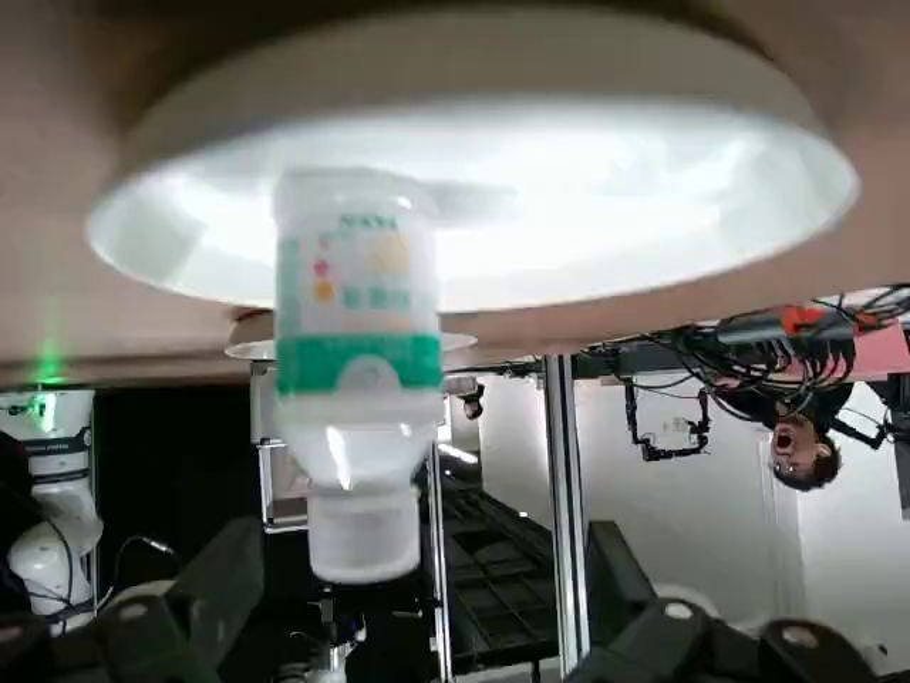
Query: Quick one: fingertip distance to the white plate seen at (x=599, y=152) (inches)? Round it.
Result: Approximately 4in.
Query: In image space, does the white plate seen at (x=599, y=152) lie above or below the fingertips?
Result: Above.
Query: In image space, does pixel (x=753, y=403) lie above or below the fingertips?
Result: Above.
